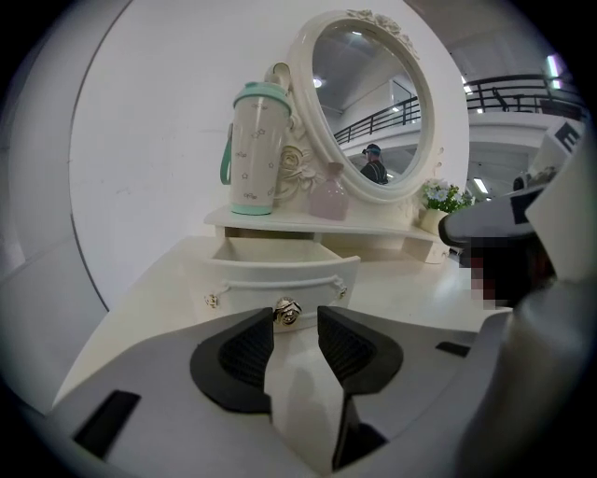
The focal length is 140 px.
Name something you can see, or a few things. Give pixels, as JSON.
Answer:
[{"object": "small gold knob", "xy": [287, 314]}]

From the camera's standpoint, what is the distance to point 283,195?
28.6 cm

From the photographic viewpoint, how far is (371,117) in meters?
0.28

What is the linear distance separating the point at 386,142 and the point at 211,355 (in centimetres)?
51.2

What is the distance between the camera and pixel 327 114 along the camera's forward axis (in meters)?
0.25

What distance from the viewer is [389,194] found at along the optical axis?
34.0 cm

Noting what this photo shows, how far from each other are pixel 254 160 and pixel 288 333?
210 millimetres

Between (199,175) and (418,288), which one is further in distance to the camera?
(199,175)

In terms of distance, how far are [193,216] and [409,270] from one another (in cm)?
55.5

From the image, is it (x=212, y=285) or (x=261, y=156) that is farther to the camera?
(x=261, y=156)

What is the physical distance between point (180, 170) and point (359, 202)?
444mm

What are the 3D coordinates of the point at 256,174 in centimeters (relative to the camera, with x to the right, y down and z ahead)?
(-5.2, -8.5, 17.0)

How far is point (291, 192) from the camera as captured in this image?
28.9cm

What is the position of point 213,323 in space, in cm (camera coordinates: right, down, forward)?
(-4.9, 4.9, 6.7)

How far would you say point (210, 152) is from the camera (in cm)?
25.5

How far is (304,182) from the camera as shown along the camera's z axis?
11.49 inches

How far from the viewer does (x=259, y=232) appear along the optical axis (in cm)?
20.1

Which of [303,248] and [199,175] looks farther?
[199,175]
